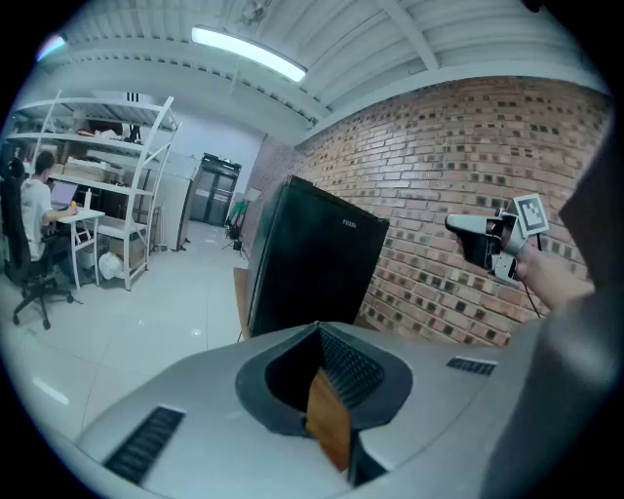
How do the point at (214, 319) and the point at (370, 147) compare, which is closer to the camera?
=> Should be the point at (370, 147).
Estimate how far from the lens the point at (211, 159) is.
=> Approximately 3993 mm.
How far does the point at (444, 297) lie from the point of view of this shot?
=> It's about 527 mm away.
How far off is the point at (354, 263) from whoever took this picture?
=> 483 mm from the camera.
